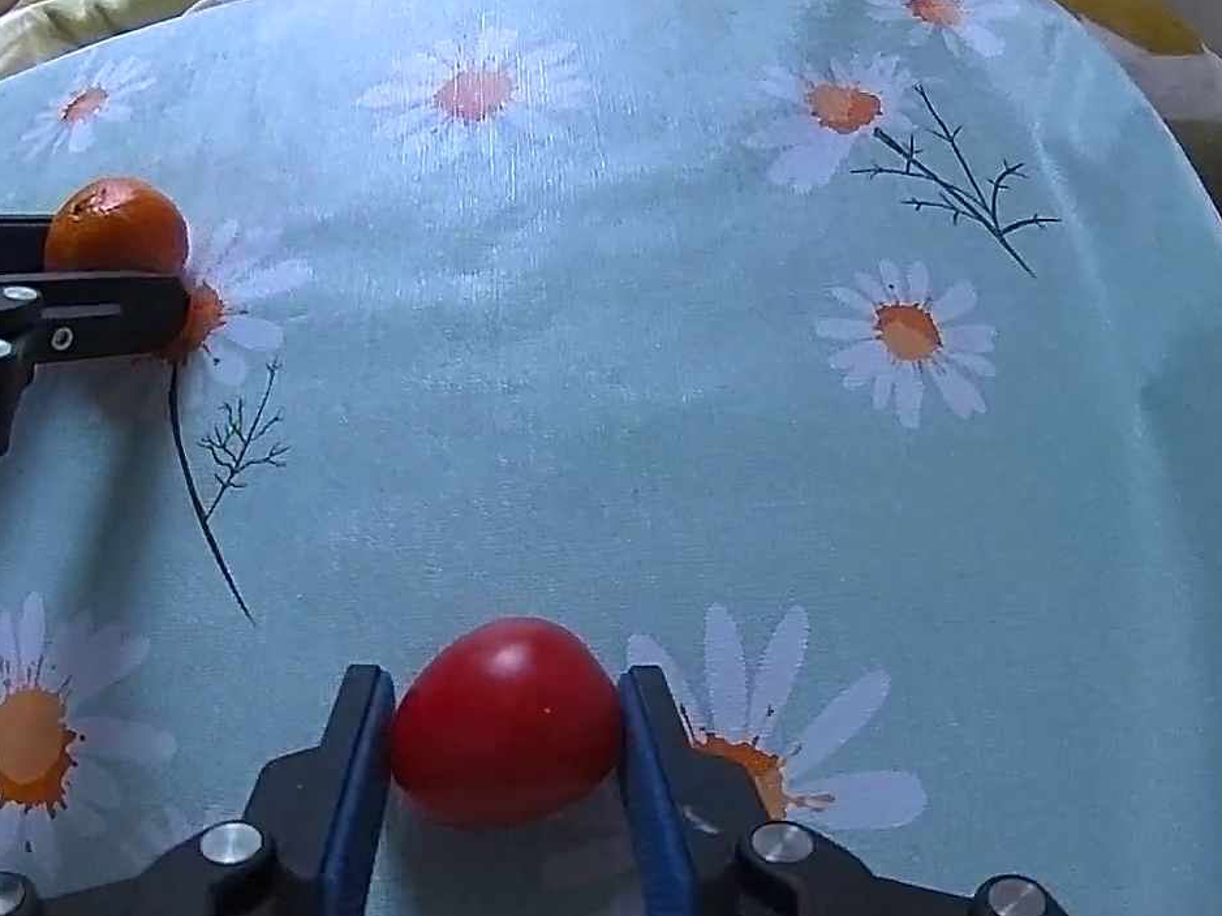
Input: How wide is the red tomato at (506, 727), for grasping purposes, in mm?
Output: 34 mm
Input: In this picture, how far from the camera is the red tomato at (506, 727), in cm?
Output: 10.6 cm
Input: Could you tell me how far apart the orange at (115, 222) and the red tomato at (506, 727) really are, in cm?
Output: 13.8 cm
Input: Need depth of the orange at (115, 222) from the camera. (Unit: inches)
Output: 6.2 in
